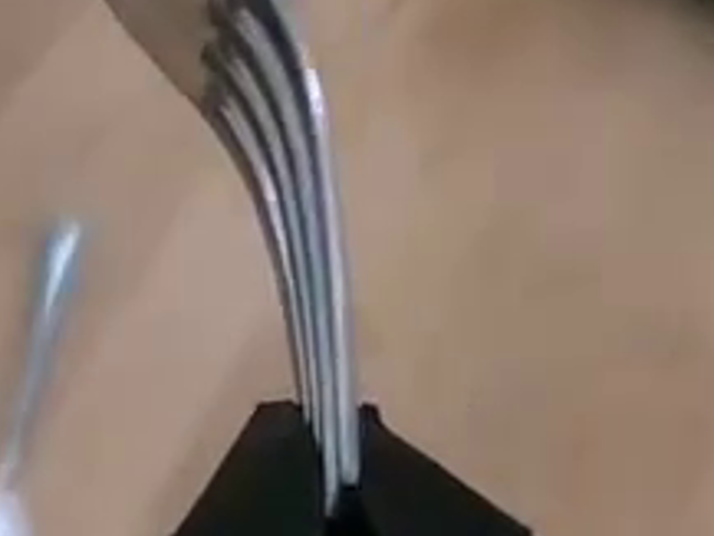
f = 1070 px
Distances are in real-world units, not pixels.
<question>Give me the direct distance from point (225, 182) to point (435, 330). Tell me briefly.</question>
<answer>Approximately 0.110 m.</answer>
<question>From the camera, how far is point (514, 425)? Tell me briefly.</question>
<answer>Approximately 0.442 m.</answer>
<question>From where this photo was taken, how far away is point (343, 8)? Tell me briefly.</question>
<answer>0.542 m.</answer>
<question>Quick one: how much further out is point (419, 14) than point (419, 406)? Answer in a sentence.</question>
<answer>Point (419, 14) is farther by 0.120 m.</answer>
